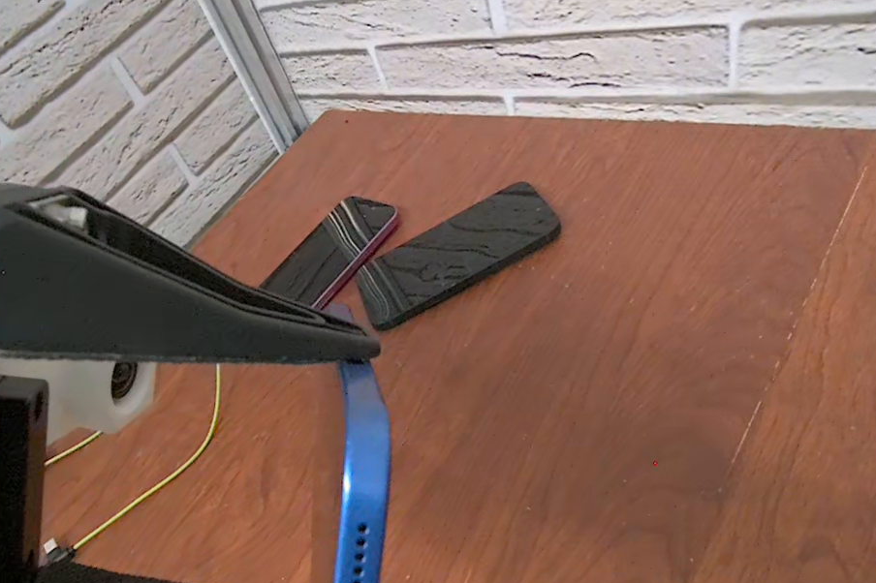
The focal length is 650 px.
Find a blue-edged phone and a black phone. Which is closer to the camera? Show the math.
Blue-edged phone: at (366, 413), depth ~ 12.6 cm
Black phone: at (509, 227), depth ~ 46.0 cm
Comparison: 12.6 < 46.0
Answer: blue-edged phone
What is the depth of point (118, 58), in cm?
60.1
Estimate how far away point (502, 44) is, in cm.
53.0
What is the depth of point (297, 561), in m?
0.356
